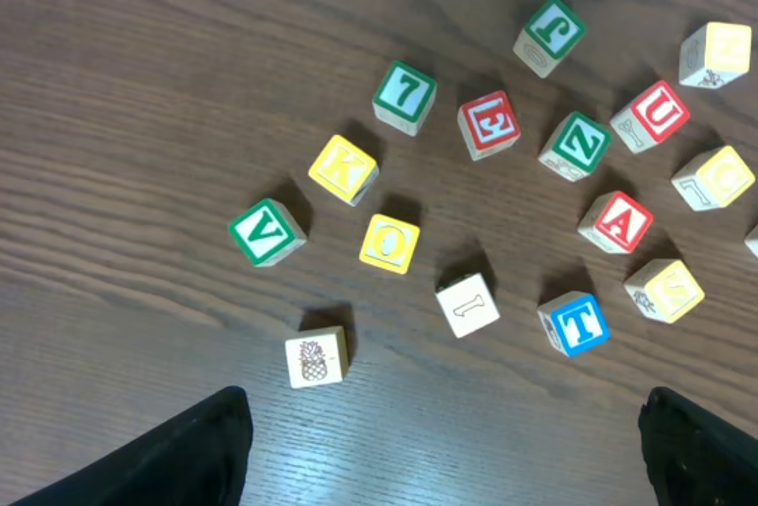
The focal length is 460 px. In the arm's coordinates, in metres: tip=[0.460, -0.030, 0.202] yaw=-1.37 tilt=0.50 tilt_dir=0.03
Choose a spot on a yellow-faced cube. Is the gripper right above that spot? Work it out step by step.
Yellow-faced cube: at (390, 239)
Spot straight below the gripper: (411, 315)
Error right in the image ≈ -0.014 m
Error up in the image ≈ 0.048 m
Image right, in the arm's axes = (cos(yaw), sin(yaw)) = (cos(-1.37), sin(-1.37)) = (0.199, -0.980)
Image up, in the arm's axes = (-sin(yaw), cos(yaw)) = (0.980, 0.199)
Move = error right · image right + error up · image up = -0.014 · (0.199, -0.980) + 0.048 · (0.980, 0.199) = (0.044, 0.023) m
Goal = tip + move = (0.460, -0.030) + (0.044, 0.023) = (0.504, -0.007) m
Distance to move = √(0.044² + 0.023²) = 0.050 m
Lined up (within 0.02 m)? 0.050 ≥ 0.02, so no
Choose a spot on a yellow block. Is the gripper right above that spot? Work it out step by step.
Yellow block: at (674, 293)
Spot straight below the gripper: (411, 315)
Error right in the image ≈ 0.164 m
Error up in the image ≈ 0.017 m
Image right, in the arm's axes = (cos(yaw), sin(yaw)) = (cos(-1.37), sin(-1.37)) = (0.199, -0.980)
Image up, in the arm's axes = (-sin(yaw), cos(yaw)) = (0.980, 0.199)
Move = error right · image right + error up · image up = 0.164 · (0.199, -0.980) + 0.017 · (0.980, 0.199) = (0.049, -0.157) m
Goal = tip + move = (0.460, -0.030) + (0.049, -0.157) = (0.509, -0.187) m
Distance to move = √(0.049² + (-0.157)²) = 0.164 m
Lined up (within 0.02 m)? 0.164 ≥ 0.02, so no
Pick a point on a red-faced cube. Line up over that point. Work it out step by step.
Red-faced cube: at (487, 121)
Spot straight below the gripper: (411, 315)
Error right in the image ≈ 0.044 m
Error up in the image ≈ 0.121 m
Image right, in the arm's axes = (cos(yaw), sin(yaw)) = (cos(-1.37), sin(-1.37)) = (0.199, -0.980)
Image up, in the arm's axes = (-sin(yaw), cos(yaw)) = (0.980, 0.199)
Move = error right · image right + error up · image up = 0.044 · (0.199, -0.980) + 0.121 · (0.980, 0.199) = (0.127, -0.019) m
Goal = tip + move = (0.460, -0.030) + (0.127, -0.019) = (0.587, -0.049) m
Distance to move = √(0.127² + (-0.019)²) = 0.128 m
Lined up to begin with (within 0.02 m)? 0.128 ≥ 0.02, so no
